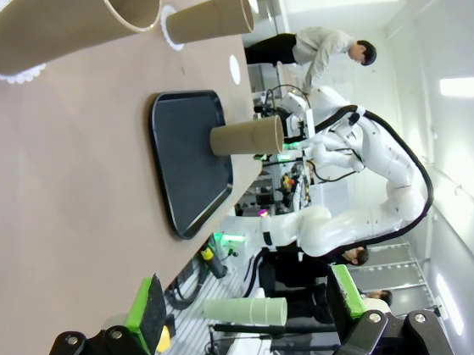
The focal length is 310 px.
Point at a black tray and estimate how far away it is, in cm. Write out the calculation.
Location: (197, 180)
Endpoints: (181, 92), (203, 223)
Size in pixels = √((203 - 181)² + (223 - 92)²) = 133 px
True size ≈ 26.2 cm
Depth = focal length × true size / size in pixels = 310 × 26.2 / 133 = 61.1 cm
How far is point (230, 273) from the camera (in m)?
1.09
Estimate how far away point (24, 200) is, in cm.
25.2
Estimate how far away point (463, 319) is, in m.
2.30
